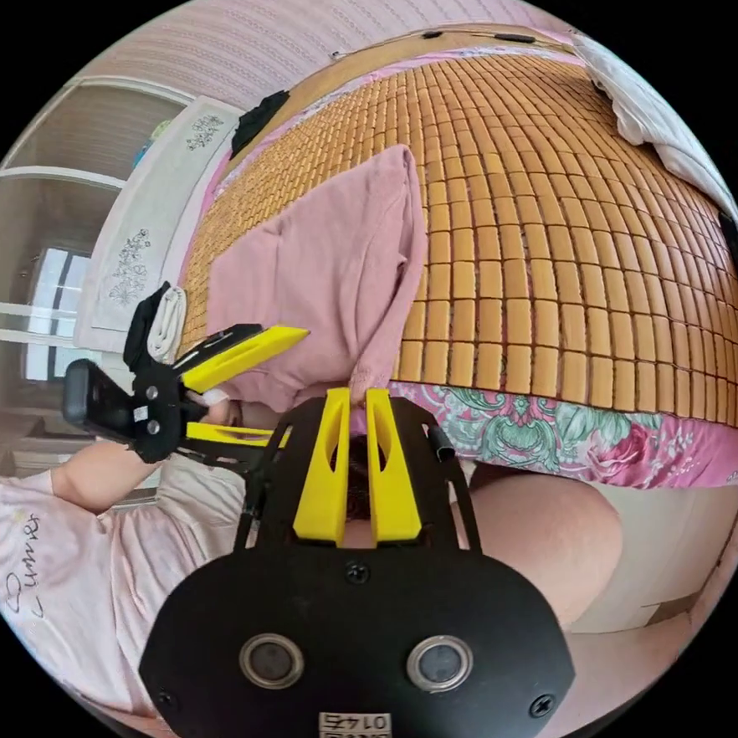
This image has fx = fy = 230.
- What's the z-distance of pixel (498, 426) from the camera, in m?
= 0.164
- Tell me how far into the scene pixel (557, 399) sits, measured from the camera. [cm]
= 13.8
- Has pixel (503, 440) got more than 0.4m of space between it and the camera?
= no
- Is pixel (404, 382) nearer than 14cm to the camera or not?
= no
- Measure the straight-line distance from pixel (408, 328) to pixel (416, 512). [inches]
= 6.6
